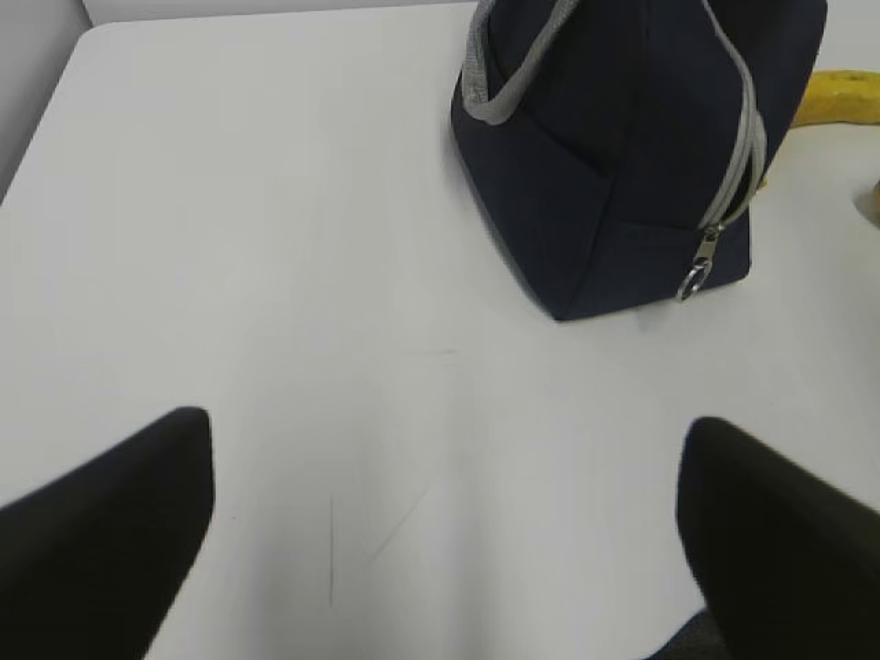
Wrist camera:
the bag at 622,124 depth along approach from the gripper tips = 0.246 metres
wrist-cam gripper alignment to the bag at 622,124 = Right 0.086 metres, up 0.037 metres
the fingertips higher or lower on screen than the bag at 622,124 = Lower
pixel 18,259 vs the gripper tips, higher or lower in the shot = Higher
